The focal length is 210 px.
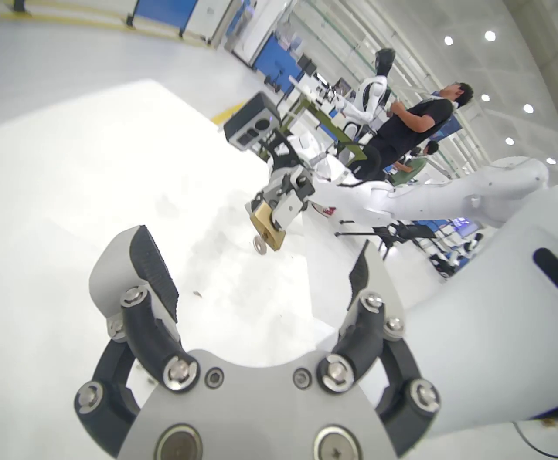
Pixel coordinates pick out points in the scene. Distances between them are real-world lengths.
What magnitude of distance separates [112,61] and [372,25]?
489.5 cm

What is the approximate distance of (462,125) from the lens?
3979 mm

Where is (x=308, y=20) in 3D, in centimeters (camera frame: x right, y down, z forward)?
(93.6, -440.7, 405.5)

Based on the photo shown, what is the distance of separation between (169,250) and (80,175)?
0.165 metres

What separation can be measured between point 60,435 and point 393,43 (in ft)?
20.515

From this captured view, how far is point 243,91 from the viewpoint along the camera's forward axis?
367.4 centimetres

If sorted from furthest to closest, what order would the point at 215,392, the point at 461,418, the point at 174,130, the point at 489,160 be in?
the point at 489,160 → the point at 174,130 → the point at 461,418 → the point at 215,392

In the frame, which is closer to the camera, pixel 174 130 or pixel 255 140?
pixel 255 140

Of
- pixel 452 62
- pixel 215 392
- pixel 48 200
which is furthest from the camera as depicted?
pixel 452 62

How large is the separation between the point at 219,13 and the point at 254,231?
515.9cm

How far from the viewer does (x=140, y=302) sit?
0.239 feet

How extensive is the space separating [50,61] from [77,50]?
0.379 meters

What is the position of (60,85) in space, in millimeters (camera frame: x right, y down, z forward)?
(-1307, -950, 1203)

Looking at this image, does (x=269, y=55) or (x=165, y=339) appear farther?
(x=269, y=55)

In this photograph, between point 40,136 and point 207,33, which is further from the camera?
point 207,33

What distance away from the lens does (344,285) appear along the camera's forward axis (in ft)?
6.445

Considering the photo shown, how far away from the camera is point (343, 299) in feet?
5.946

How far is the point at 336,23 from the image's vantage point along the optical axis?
156.89 inches

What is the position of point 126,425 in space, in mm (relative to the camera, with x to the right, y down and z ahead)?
(-40, 56, 55)

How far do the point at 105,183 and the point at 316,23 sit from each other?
19.200 ft

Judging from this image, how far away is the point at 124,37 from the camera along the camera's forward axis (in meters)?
2.112

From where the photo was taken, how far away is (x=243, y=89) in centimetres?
379.7

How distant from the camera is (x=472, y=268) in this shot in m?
0.313
